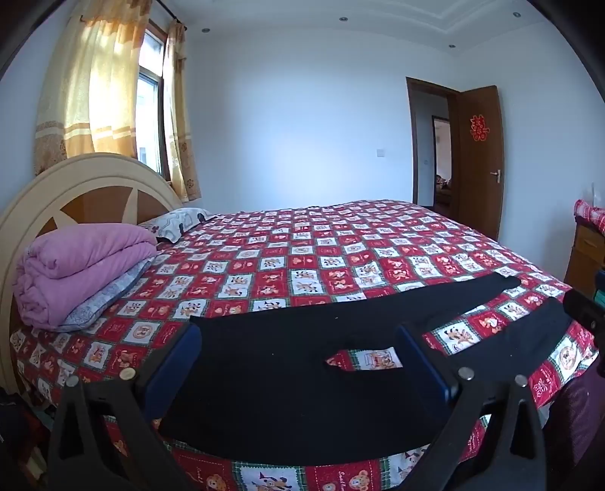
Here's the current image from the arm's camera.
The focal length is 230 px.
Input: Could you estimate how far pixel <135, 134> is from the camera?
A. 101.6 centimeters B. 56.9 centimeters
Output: A
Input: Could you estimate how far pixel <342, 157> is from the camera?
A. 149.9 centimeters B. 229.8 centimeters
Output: B
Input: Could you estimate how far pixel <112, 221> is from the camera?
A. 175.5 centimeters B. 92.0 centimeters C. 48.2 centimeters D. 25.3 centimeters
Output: B
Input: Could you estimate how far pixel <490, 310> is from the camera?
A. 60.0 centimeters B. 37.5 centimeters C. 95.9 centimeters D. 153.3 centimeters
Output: B
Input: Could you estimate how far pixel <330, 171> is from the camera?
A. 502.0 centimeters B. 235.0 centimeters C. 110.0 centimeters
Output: B
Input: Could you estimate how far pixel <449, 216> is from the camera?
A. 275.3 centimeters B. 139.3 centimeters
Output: A
